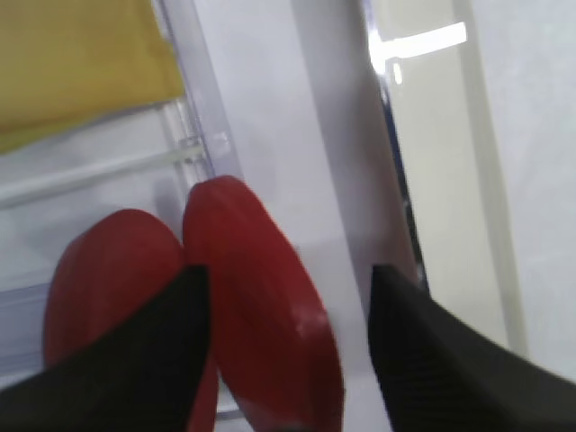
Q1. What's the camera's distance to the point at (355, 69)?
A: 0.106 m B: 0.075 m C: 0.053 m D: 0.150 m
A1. D

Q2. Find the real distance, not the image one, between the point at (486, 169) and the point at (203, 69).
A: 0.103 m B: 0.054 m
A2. A

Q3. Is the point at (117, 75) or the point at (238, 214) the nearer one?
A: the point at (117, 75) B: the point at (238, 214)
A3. B

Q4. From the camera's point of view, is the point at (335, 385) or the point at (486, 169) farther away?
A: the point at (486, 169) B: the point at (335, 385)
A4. A

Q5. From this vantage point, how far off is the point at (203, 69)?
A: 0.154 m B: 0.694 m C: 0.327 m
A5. A

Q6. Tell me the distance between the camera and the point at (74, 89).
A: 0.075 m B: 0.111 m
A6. B

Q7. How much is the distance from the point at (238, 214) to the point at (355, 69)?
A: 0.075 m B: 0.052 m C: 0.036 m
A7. A

